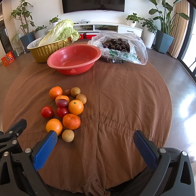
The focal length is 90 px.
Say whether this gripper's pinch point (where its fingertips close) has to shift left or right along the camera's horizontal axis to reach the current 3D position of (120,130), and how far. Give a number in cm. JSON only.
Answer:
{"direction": "right", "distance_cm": 5.3}

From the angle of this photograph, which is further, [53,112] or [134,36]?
[134,36]

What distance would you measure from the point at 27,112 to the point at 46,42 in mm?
321

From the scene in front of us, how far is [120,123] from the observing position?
0.661ft

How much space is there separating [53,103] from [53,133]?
15.9 cm

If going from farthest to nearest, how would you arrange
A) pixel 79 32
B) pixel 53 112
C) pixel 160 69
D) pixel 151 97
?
pixel 79 32 > pixel 160 69 > pixel 151 97 > pixel 53 112

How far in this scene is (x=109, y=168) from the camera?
5.56 inches

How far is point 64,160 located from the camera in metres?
0.15

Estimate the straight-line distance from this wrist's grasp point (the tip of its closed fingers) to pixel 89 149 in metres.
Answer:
0.07

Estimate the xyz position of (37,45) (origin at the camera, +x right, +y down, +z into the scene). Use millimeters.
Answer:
(-354, -323, 398)

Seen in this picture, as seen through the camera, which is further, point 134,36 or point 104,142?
point 134,36

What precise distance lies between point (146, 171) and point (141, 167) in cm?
1.7

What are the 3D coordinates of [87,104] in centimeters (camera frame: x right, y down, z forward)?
(-2.5, 1.7, 23.2)

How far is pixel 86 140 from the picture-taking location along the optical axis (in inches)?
6.95

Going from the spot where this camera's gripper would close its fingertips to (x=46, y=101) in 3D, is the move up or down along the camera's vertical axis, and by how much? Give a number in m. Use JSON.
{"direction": "up", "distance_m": 0.037}

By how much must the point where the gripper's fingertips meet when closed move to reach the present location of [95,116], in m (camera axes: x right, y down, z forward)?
(-0.004, -0.002, 0.085)

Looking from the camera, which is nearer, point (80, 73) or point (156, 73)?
point (80, 73)

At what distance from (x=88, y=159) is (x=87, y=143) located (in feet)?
0.11

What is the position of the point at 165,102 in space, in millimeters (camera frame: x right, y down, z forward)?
(216, 11, 240)

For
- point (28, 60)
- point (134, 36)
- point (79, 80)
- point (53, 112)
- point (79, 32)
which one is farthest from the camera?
point (79, 32)

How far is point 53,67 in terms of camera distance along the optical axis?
24.3 centimetres

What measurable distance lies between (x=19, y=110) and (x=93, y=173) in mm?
281

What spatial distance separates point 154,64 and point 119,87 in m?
1.46

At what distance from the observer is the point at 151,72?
33.5cm

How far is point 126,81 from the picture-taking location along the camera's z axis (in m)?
0.29

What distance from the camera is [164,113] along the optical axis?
216 millimetres

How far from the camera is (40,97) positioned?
0.25 m
